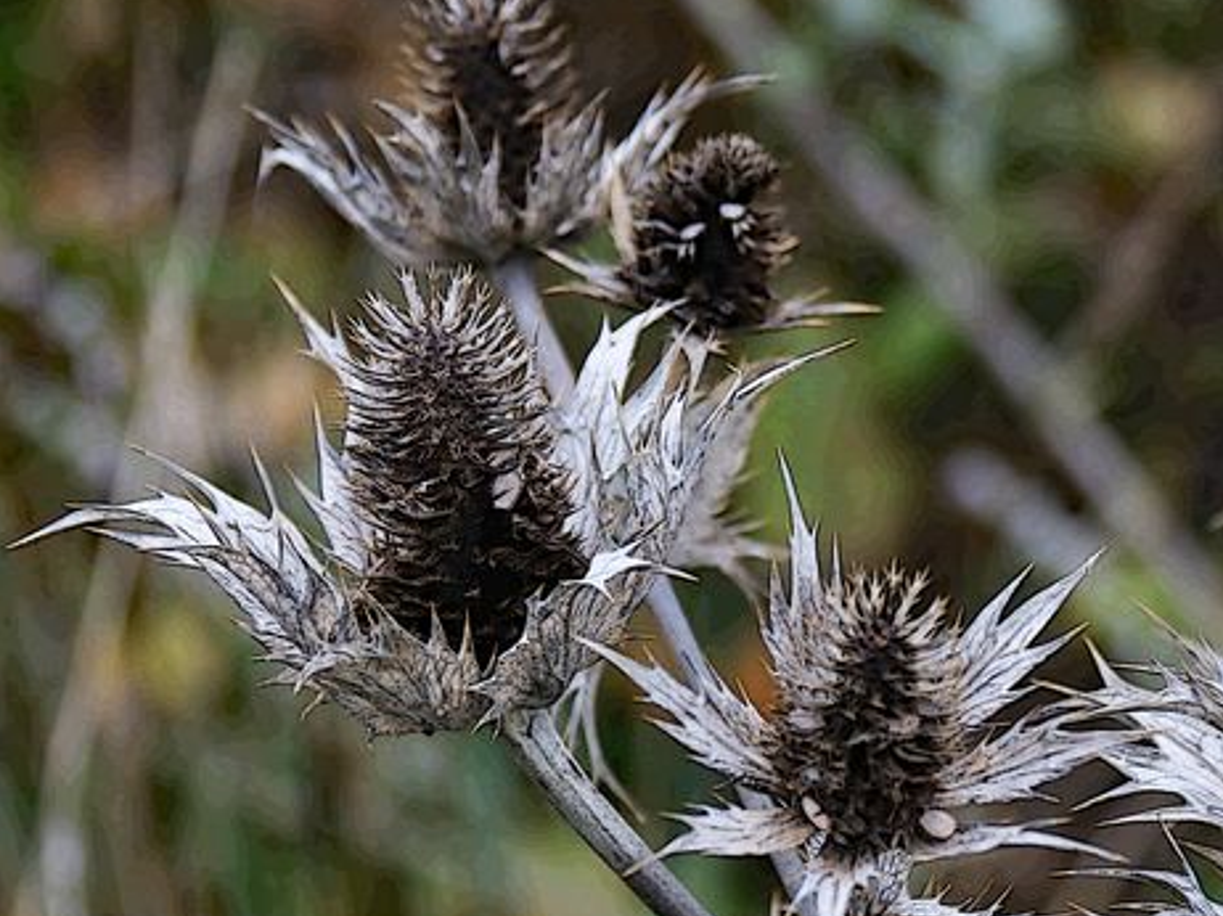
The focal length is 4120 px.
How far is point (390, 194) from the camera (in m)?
0.394
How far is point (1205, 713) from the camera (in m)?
0.342
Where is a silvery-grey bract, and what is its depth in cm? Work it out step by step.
Position in the image: (459, 512)
Endpoints: (35, 533), (792, 364)
Apparent span = √((792 - 35)² + (533 - 364)²) = 776 px
Physical span ≈ 6.6 cm
Distance = focal length × physical span / apparent span = 4120 × 6.6 / 776 = 35.0 cm
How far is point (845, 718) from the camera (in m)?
0.344
